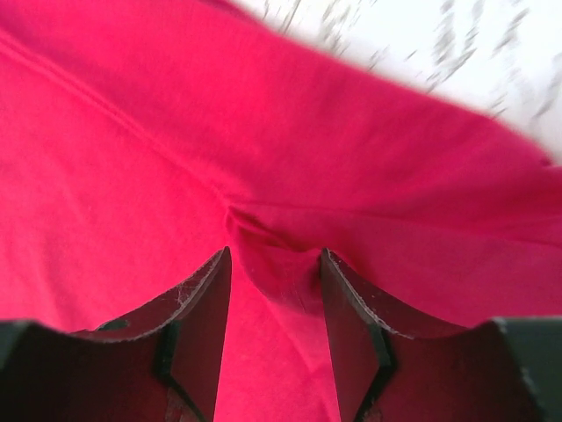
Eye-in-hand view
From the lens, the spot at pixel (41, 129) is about 20.2 centimeters away.
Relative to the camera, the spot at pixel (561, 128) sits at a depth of 14.2 centimeters.
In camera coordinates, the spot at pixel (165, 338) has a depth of 6.6 centimeters.
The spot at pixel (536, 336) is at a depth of 3.3 centimeters.
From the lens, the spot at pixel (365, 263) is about 15.8 centimeters away.
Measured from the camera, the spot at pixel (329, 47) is 15.8 centimeters away.
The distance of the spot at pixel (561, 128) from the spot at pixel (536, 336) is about 15.0 centimeters.
